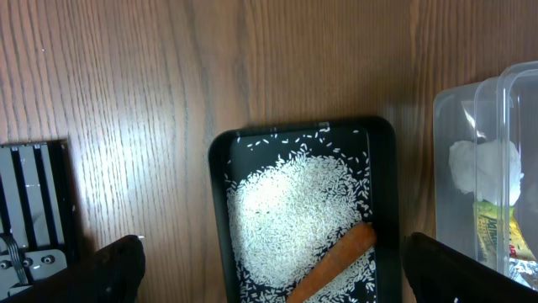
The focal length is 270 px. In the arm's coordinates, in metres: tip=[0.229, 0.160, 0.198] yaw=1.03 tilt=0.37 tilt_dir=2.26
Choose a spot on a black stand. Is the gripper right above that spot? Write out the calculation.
Black stand: pixel (34, 211)
Where the gripper would land: (245, 163)
Gap right in the picture: about -0.206 m
Gap up in the picture: about -0.043 m
Picture right, in the arm's axes = (cos(yaw), sin(yaw)) = (cos(1.03), sin(1.03)) = (0.515, 0.857)
Picture up, in the arm's axes = (-sin(yaw), cos(yaw)) = (-0.857, 0.515)
Move = gap right * picture right + gap up * picture up = -0.206 * (0.515, 0.857) + (-0.043) * (-0.857, 0.515) = (-0.069, -0.199) m
Target = tip + move = (0.229, 0.160) + (-0.069, -0.199) = (0.160, -0.039) m
Length of the move = sqrt((-0.069)^2 + (-0.199)^2) = 0.211 m
Lined up (within 0.02 m)? 0.211 >= 0.02, so no
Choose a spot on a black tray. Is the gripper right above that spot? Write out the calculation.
Black tray: pixel (217, 194)
Where the gripper would land: (245, 163)
Gap right in the picture: about -0.031 m
Gap up in the picture: about -0.032 m
Picture right, in the arm's axes = (cos(yaw), sin(yaw)) = (cos(1.03), sin(1.03)) = (0.515, 0.857)
Picture up, in the arm's axes = (-sin(yaw), cos(yaw)) = (-0.857, 0.515)
Move = gap right * picture right + gap up * picture up = -0.031 * (0.515, 0.857) + (-0.032) * (-0.857, 0.515) = (0.011, -0.043) m
Target = tip + move = (0.229, 0.160) + (0.011, -0.043) = (0.240, 0.117) m
Length of the move = sqrt(0.011^2 + (-0.043)^2) = 0.044 m
Lined up (within 0.02 m)? 0.044 >= 0.02, so no
